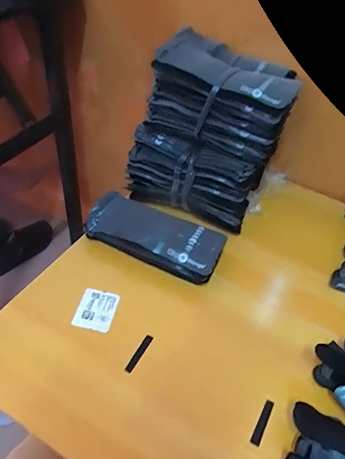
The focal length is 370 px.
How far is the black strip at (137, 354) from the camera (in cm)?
45.7
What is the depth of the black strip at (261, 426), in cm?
41.7
